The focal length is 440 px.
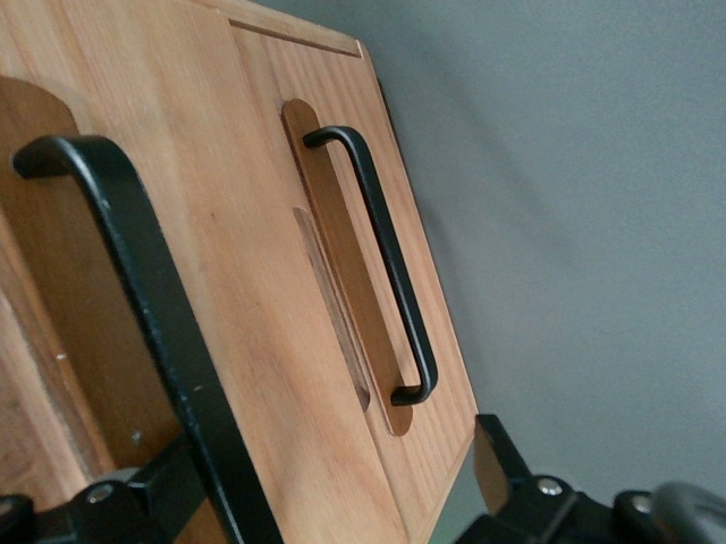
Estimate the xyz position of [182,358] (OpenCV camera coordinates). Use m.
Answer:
(-0.045, 0.021, 0.106)

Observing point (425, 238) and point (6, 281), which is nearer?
point (6, 281)

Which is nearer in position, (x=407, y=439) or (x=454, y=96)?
(x=407, y=439)

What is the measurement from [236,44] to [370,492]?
22.8 cm

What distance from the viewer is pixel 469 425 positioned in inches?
14.77

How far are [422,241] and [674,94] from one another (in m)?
0.195

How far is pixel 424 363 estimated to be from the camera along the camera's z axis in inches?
10.25

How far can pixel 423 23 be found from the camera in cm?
32.6

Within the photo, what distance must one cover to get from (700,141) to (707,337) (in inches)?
5.20

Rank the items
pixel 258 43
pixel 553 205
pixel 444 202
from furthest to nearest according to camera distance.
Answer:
pixel 444 202 > pixel 553 205 > pixel 258 43

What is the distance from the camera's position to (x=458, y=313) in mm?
384

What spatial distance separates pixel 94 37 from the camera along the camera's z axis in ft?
0.457

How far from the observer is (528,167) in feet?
1.054

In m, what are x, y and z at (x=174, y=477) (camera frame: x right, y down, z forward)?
(-0.050, 0.053, 0.113)

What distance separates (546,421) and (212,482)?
0.333 meters

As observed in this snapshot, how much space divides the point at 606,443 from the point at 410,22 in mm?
368

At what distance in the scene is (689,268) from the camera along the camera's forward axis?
0.291 meters

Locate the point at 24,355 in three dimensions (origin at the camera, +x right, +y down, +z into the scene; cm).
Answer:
(-8.7, 2.1, 10.9)

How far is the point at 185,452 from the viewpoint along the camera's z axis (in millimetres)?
118

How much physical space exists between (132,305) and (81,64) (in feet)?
0.283

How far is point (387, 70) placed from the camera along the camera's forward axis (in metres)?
0.349

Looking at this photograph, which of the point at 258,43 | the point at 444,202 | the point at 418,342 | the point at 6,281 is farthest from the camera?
the point at 444,202
